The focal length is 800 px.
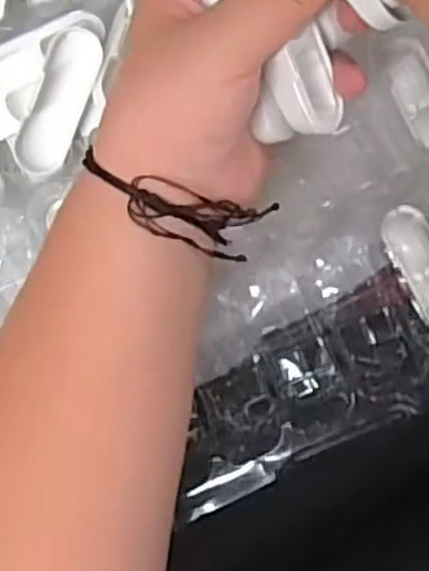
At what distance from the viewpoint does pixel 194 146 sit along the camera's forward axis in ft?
0.877

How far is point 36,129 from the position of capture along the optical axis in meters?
0.355

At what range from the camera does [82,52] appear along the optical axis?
0.350 metres

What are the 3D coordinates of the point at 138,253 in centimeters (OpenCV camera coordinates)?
(-2.6, -1.1, 27.6)

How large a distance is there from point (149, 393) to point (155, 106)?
0.328ft

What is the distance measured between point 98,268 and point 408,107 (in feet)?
0.535

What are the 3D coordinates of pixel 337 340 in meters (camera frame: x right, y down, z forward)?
(0.057, 0.024, 0.366)

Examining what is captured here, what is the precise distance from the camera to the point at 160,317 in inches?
11.31

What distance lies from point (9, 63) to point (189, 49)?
0.133 meters

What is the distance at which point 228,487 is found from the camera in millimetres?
339

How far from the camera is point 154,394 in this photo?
0.289 meters

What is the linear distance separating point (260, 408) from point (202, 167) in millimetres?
139

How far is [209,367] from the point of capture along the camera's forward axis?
0.378 m

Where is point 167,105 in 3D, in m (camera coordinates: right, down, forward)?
(-0.016, -0.060, 0.262)

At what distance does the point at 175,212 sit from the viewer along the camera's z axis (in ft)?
0.926

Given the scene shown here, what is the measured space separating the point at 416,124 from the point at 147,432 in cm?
17.6

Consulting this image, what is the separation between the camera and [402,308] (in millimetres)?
360
